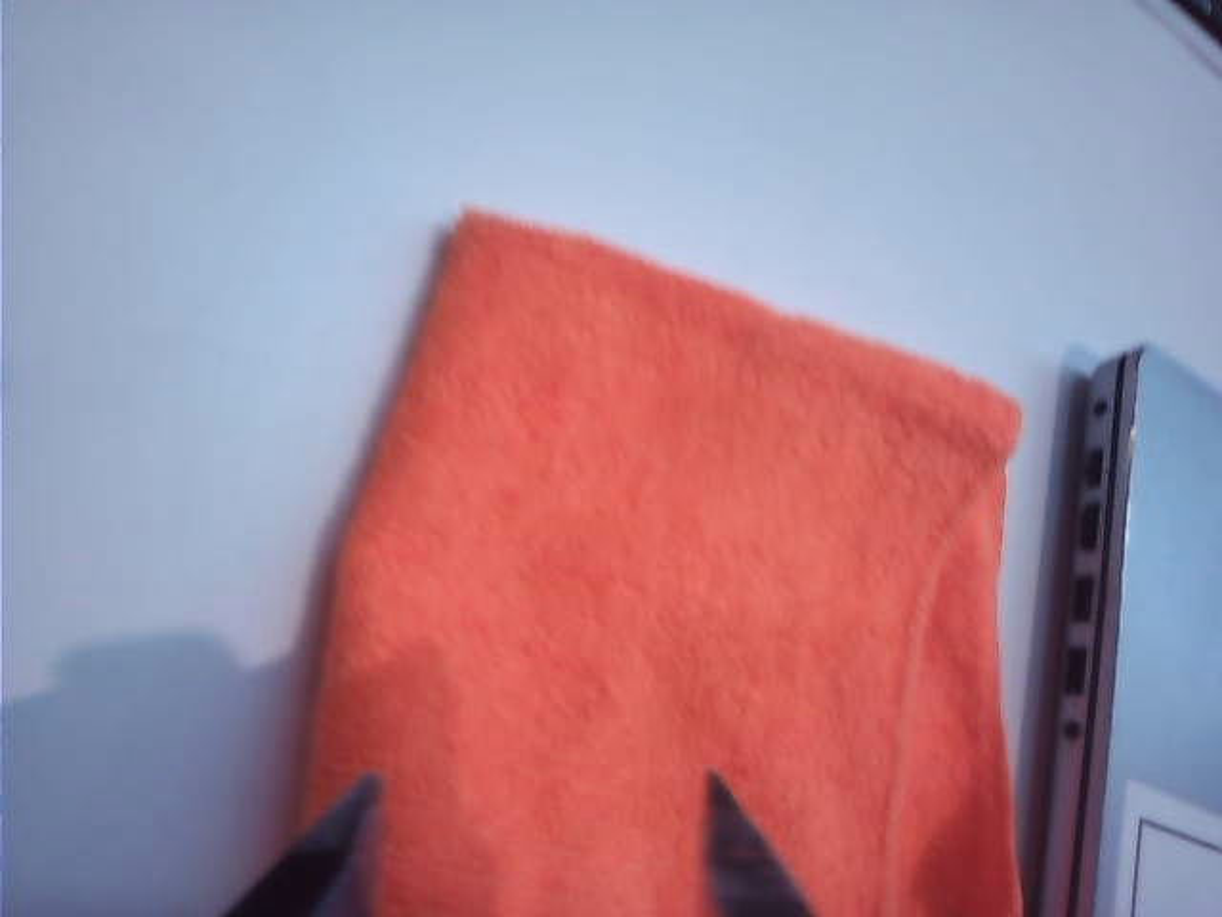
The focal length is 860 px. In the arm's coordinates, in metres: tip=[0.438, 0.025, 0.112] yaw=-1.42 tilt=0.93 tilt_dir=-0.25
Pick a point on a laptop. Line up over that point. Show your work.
Laptop: pixel (1146, 631)
Where the gripper would land: (417, 787)
Error right in the picture ≈ 0.197 m
Error up in the picture ≈ 0.040 m
Picture right, in the arm's axes = (cos(yaw), sin(yaw)) = (cos(-1.42), sin(-1.42)) = (0.150, -0.989)
Picture up, in the arm's axes = (-sin(yaw), cos(yaw)) = (0.989, 0.150)
Move = error right * picture right + error up * picture up = 0.197 * (0.150, -0.989) + 0.040 * (0.989, 0.150) = (0.069, -0.189) m
Target = tip + move = (0.438, 0.025) + (0.069, -0.189) = (0.507, -0.164) m
Distance to move = sqrt(0.069^2 + (-0.189)^2) = 0.201 m
Lined up before moving (within 0.02 m)? 0.201 >= 0.02, so no
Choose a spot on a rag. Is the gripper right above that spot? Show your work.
Rag: pixel (667, 591)
Where the gripper would land: (417, 787)
Error right in the picture ≈ 0.051 m
Error up in the picture ≈ 0.038 m
Picture right, in the arm's axes = (cos(yaw), sin(yaw)) = (cos(-1.42), sin(-1.42)) = (0.150, -0.989)
Picture up, in the arm's axes = (-sin(yaw), cos(yaw)) = (0.989, 0.150)
Move = error right * picture right + error up * picture up = 0.051 * (0.150, -0.989) + 0.038 * (0.989, 0.150) = (0.045, -0.045) m
Target = tip + move = (0.438, 0.025) + (0.045, -0.045) = (0.483, -0.020) m
Distance to move = sqrt(0.045^2 + (-0.045)^2) = 0.064 m
Lined up (within 0.02 m)? 0.064 >= 0.02, so no
